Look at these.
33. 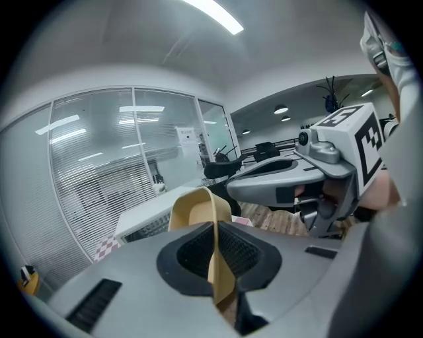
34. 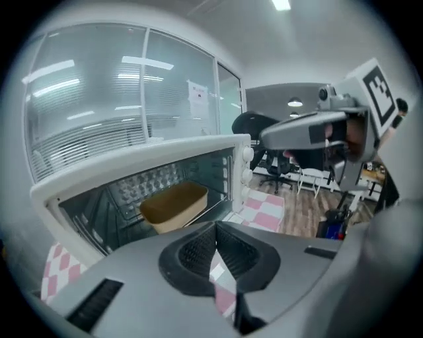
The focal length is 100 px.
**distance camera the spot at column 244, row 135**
Roughly 9.8 in.

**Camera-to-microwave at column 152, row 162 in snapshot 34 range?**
Roughly 3.9 in.

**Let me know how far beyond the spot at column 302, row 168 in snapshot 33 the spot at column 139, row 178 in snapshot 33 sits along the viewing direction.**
Roughly 35.5 in.

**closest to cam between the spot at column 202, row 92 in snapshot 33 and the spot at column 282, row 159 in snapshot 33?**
The spot at column 282, row 159 in snapshot 33.

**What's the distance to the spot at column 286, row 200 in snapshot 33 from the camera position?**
Roughly 3.0 in.

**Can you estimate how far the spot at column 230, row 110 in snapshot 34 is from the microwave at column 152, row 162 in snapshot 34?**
Roughly 80.3 in.

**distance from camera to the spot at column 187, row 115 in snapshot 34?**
Roughly 41.8 in.

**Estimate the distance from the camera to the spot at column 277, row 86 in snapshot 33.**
Roughly 59.6 in.

